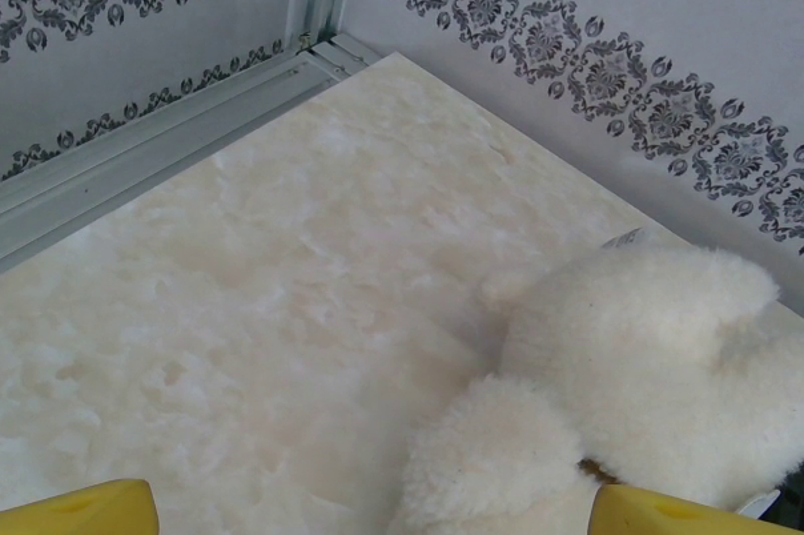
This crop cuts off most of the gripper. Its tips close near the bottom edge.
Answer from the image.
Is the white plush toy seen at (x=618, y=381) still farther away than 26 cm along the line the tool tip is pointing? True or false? False.
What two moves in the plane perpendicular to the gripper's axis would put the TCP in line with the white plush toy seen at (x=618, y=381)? 10.0 cm to the right, then 4.4 cm down.
